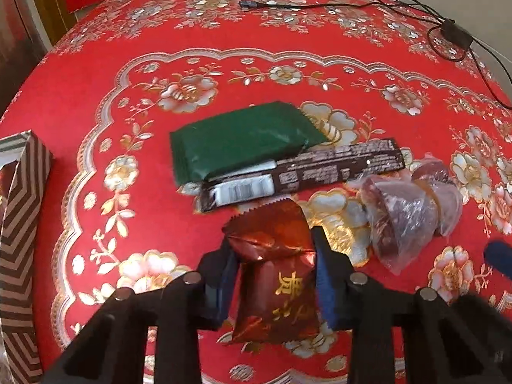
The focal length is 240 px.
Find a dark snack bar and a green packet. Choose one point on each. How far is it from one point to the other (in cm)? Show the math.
Dark snack bar: pixel (305, 172), depth ~ 14.0 cm
Green packet: pixel (239, 141), depth ~ 14.1 cm
Offset in the image plane ~ 4.3 cm
Depth offset = 14.1 - 14.0 = 0.1 cm
Total distance = sqrt(offset in the image plane**2 + depth offset**2) = sqrt(4.3**2 + 0.1**2) = 4.3 cm
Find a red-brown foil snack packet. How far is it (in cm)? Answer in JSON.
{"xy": [278, 277], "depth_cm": 9.3}
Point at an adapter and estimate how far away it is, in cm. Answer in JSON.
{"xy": [452, 33], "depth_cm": 30.5}
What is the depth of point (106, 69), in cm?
18.8
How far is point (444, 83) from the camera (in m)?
0.23
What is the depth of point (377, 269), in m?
0.12
